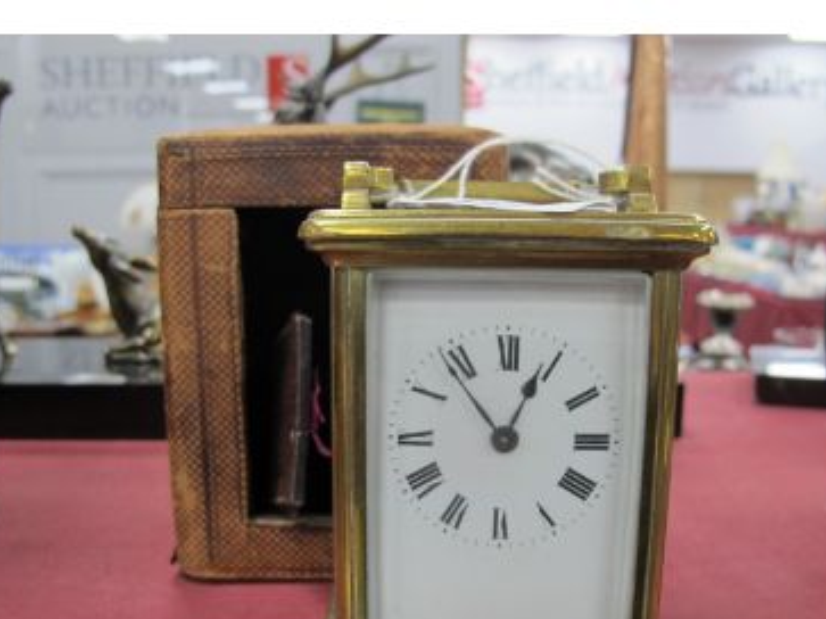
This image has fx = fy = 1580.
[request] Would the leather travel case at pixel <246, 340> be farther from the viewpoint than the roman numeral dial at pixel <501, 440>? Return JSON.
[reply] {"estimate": true}
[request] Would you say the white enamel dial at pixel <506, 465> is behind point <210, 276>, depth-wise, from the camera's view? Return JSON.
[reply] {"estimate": false}
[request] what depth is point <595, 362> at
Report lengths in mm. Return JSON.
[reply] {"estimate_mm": 319}
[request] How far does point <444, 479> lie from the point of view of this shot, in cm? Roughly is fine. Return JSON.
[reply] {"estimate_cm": 32}
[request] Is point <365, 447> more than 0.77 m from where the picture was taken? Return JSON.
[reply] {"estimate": false}
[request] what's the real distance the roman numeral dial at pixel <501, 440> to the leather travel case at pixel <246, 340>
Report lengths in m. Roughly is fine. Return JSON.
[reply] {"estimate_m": 0.12}
